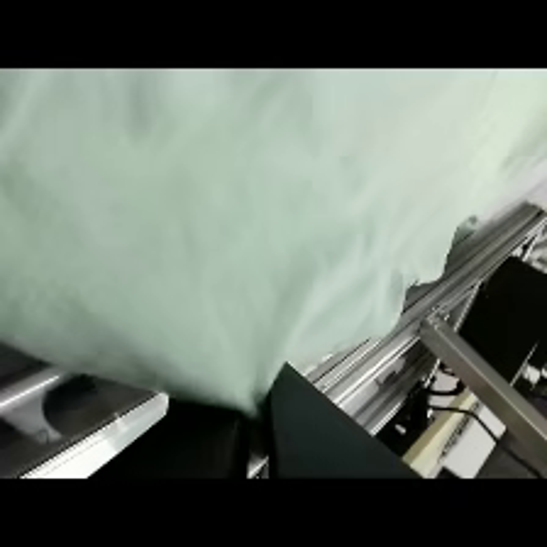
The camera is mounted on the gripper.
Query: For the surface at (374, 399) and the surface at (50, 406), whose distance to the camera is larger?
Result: surface at (374, 399)
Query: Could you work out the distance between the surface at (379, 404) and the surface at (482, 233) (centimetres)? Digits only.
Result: 20.3
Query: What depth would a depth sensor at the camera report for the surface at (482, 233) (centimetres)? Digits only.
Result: 59.6
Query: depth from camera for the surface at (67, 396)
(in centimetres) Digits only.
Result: 20.6
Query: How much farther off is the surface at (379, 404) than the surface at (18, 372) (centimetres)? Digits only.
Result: 38.4
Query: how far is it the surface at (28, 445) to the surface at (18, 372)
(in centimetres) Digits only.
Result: 3.2
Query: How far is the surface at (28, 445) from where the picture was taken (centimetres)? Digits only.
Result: 20.3
